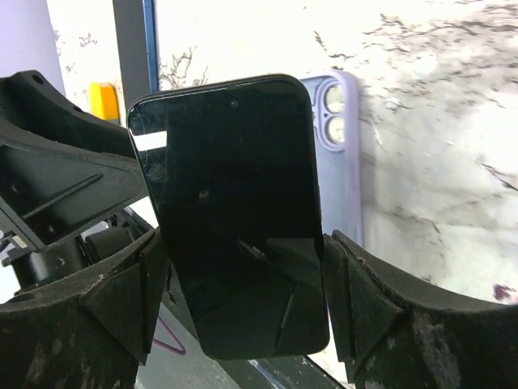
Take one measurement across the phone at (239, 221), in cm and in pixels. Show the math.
Actual size ≈ 6.8 cm
Edge pixels: (162, 234), (318, 209)
Apparent size = √((318 - 162)² + (234 - 209)²) = 158 px
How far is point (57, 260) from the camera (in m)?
0.383
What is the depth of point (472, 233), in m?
0.152
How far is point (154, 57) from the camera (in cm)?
30.5
